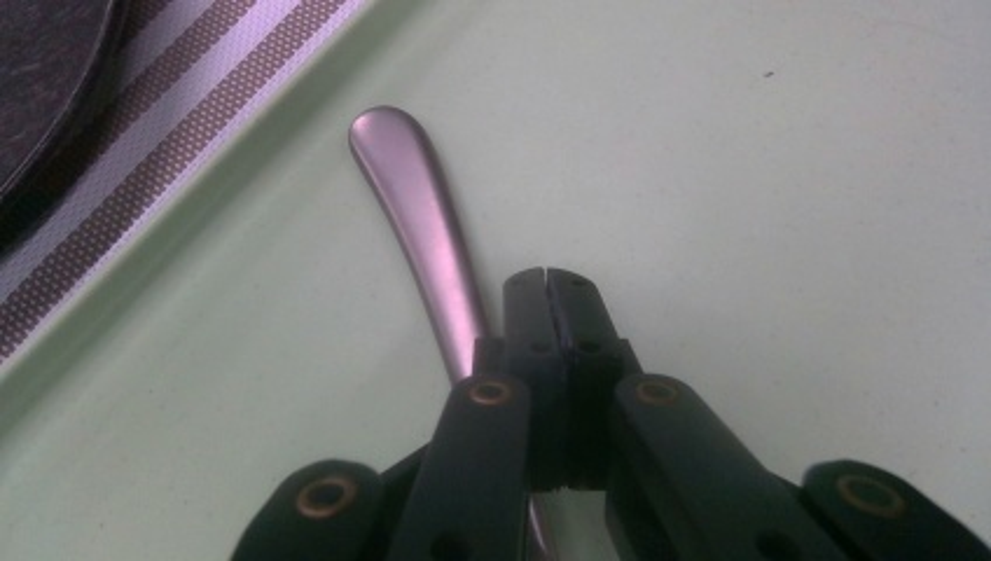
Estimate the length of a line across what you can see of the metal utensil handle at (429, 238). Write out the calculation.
True size ~ 1.4 cm
Edge pixels: (404, 249), (460, 225)
Size in the image = sqrt((460 - 404)**2 + (249 - 225)**2) = 61 px
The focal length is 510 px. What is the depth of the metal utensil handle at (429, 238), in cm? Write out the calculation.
Depth = focal length * true size / size in the image = 510 * 1.4 / 61 = 11.7 cm
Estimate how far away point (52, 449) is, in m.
0.111
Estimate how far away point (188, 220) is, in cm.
11.9
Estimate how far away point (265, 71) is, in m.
0.140
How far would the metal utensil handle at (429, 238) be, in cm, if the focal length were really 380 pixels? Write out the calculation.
Depth = focal length * true size / size in the image = 380 * 1.4 / 61 = 8.7 cm
